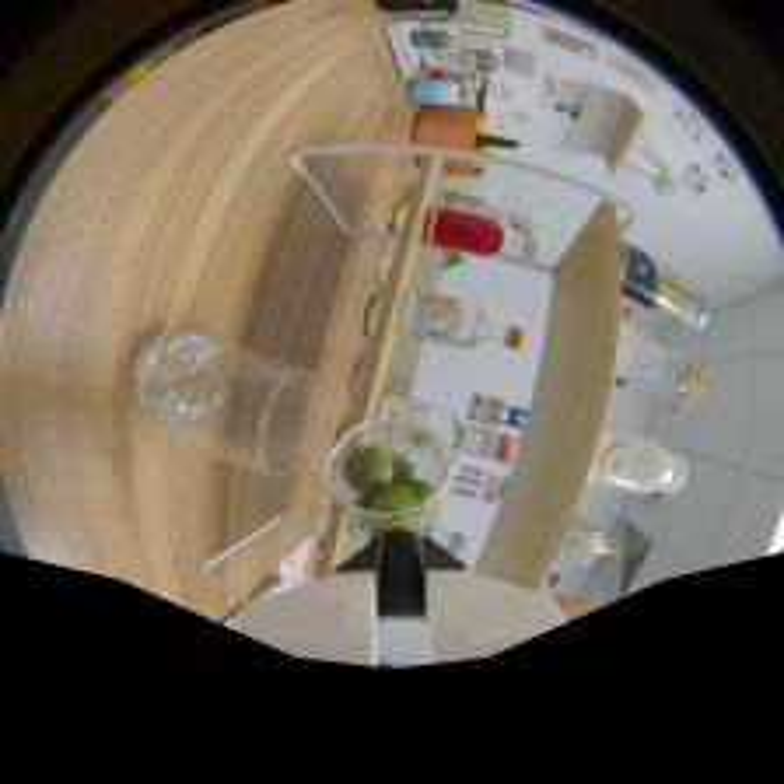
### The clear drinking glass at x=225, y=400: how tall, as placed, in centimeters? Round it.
Roughly 14 cm

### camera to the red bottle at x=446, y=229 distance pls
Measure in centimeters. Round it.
Roughly 23 cm

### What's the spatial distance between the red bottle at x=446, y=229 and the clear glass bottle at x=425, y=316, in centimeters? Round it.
Roughly 8 cm

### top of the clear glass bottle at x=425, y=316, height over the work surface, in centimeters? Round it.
Roughly 25 cm

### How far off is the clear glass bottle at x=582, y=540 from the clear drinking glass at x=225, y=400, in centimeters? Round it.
Roughly 28 cm

